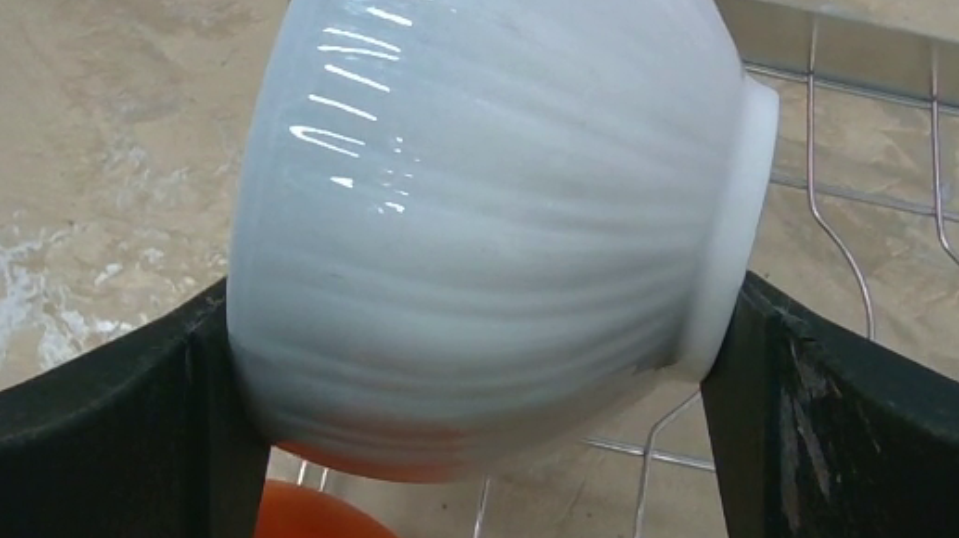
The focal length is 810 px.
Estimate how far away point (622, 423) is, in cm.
24.7
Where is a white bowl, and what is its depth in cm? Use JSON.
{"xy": [505, 173], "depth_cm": 9.6}
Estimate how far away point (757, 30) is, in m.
0.302
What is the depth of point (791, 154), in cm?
29.0
